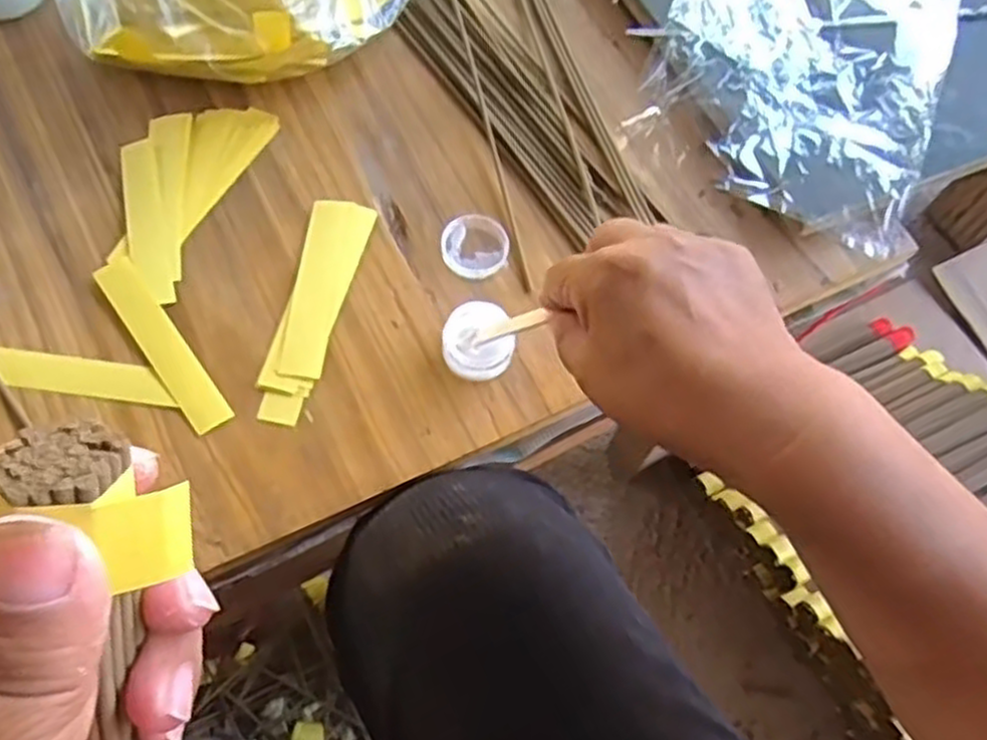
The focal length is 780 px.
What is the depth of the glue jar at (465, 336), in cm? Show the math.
Edge pixels: (478, 300), (478, 381)
Real size ≈ 4.2 cm
Size in the image = 381 − 300 = 81 px
Depth = focal length × real size ÷ size in the image = 780 × 4.2 ÷ 81 = 40.4 cm
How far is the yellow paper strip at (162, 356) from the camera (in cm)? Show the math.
Edge pixels: (107, 264), (217, 427)
Real size ≈ 10.2 cm
Size in the image = √((217 − 107)² + (427 − 264)²) = 197 px
Depth = focal length × real size ÷ size in the image = 780 × 10.2 ÷ 197 = 40.4 cm
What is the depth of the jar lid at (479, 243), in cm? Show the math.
Edge pixels: (439, 246), (510, 246)
Real size ≈ 4.0 cm
Size in the image = 510 − 439 = 71 px
Depth = focal length × real size ÷ size in the image = 780 × 4.0 ÷ 71 = 43.9 cm
